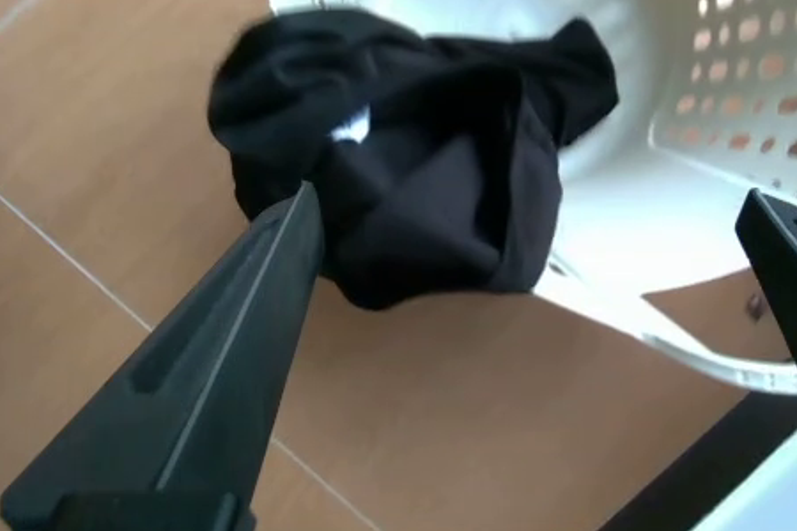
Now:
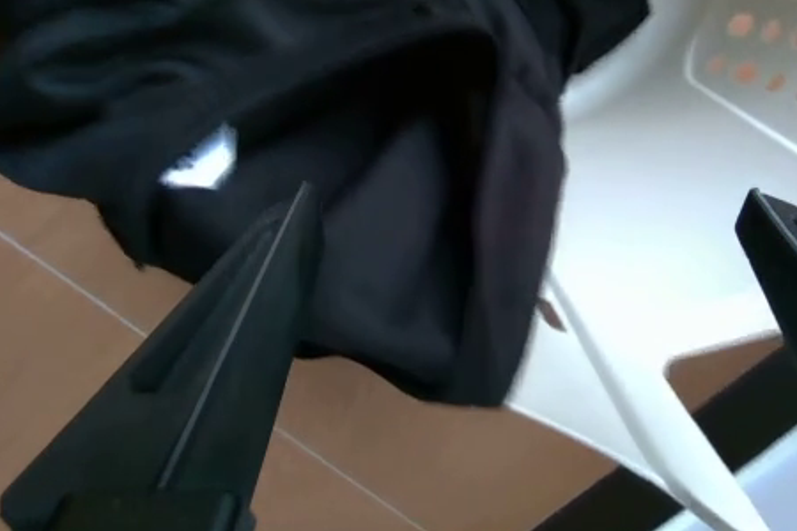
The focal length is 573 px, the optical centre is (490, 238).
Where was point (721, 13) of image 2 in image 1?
[671, 98]
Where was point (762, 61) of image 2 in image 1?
[702, 125]
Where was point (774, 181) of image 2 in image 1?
[716, 198]
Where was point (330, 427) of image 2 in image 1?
[360, 467]
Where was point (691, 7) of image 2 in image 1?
[649, 96]
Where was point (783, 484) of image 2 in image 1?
[774, 499]
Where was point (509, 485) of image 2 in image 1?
[524, 529]
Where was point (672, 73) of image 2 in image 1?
[639, 143]
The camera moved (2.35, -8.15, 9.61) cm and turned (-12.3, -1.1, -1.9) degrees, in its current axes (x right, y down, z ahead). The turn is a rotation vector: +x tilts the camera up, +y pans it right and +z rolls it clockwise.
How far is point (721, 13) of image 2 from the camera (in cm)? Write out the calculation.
In image 1: (671, 98)
Lens distortion: small
With the camera's turn undone = (671, 98) rotated by (12.3, 1.1, 1.9) degrees = (705, -36)
Disparity in y = -36 - 13 = -49 px
Pixels from centre = -36 - 238 = -274 px
Depth = (focal length * move down - pixels from centre * move ahead) / disparity = (573 * (-8.15) - (-274) * 9.61) / (-49) = (-4669.95 - (-2633.14)) / (-49) = -2036.81 / (-49) = 41.6 cm
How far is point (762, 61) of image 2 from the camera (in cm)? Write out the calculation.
In image 1: (702, 125)
Lens distortion: small
With the camera's turn undone = (702, 125) rotated by (12.3, 1.1, 1.9) degrees = (736, -4)
Disparity in y = -4 - 61 = -65 px
Pixels from centre = -4 - 238 = -242 px
Depth = (focal length * move down - pixels from centre * move ahead) / disparity = (573 * (-8.15) - (-242) * 9.61) / (-65) = (-4669.95 - (-2325.62)) / (-65) = -2344.33 / (-65) = 36.1 cm
